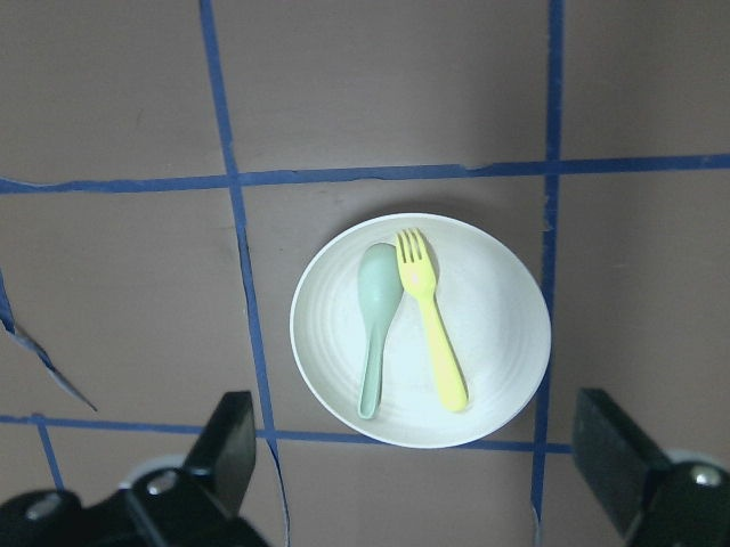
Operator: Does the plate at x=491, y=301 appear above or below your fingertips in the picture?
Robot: Above
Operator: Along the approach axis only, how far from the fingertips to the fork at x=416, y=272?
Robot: Around 25 cm
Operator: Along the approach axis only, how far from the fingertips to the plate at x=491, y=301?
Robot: Around 26 cm
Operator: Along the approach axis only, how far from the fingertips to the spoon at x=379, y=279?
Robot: Around 25 cm
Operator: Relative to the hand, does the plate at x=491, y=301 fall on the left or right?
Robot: Right
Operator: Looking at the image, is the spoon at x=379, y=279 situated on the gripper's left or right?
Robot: Left
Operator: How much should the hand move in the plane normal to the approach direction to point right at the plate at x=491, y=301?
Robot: Right: 7 cm / down: 4 cm
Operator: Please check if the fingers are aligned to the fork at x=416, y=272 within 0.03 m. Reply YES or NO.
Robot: YES
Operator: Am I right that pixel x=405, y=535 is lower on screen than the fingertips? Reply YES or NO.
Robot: YES
